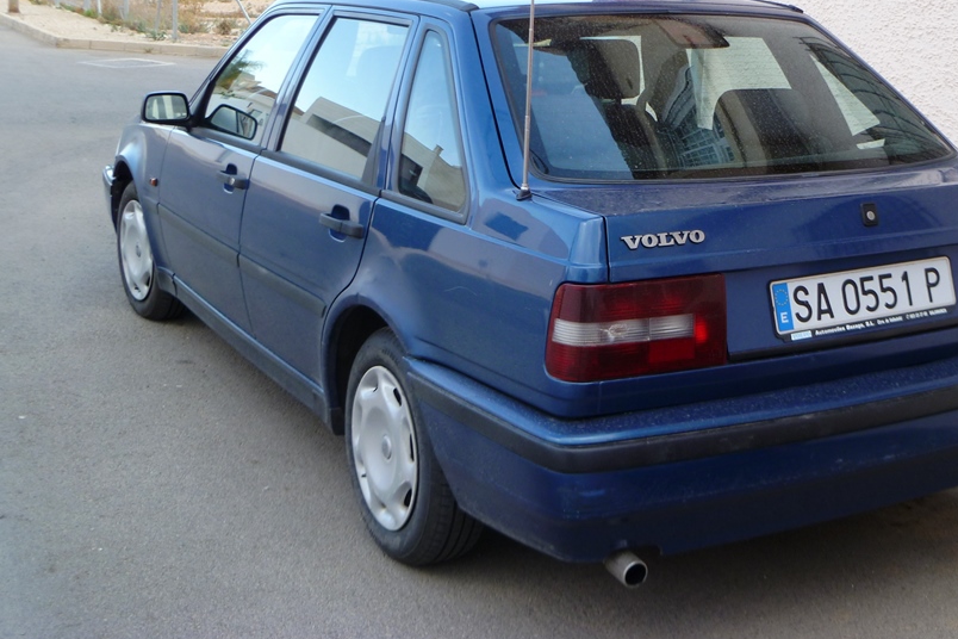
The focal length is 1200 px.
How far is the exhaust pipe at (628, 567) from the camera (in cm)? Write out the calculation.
Opposite edges: (612, 554), (642, 584)
Physical size ≈ 8.4 cm
Apparent size = √((642 - 612)² + (584 - 554)²) = 42 px
Distance from the camera = focal length · physical size / apparent size = 1200 · 8.4 / 42 = 240.0 cm
